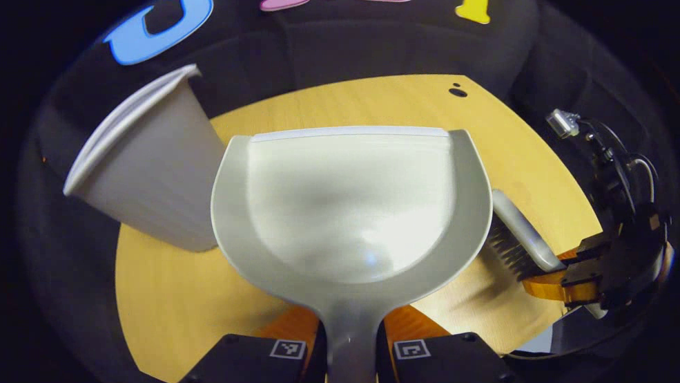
Depth estimate for the dustpan handle seen at 350,370, please. Measure in cm. Reply in plain English.
In camera coordinates, the dustpan handle seen at 350,370 has a depth of 7.0 centimetres.
Say the depth of the surface at 382,171. Measure in cm. Reply in plain English.
The distance between the camera and the surface at 382,171 comes out to 14.6 centimetres.
Is the surface at 413,320 or the surface at 379,157 the nearer one? Reply in plain English.
Between the surface at 413,320 and the surface at 379,157, the one that comes first in depth is the surface at 413,320.
Which of the surface at 334,332 or the surface at 339,179 is the shorter distance from the camera? Reply in plain English.
Comparing the surface at 334,332 and the surface at 339,179, the smaller distance from the camera belongs to the surface at 334,332.
Between the surface at 382,171 and the dustpan handle seen at 350,370, how far is it, in cm? Reply in plain English.
A string stretched from the dustpan handle seen at 350,370 to the surface at 382,171 would measure 13.4 centimetres.
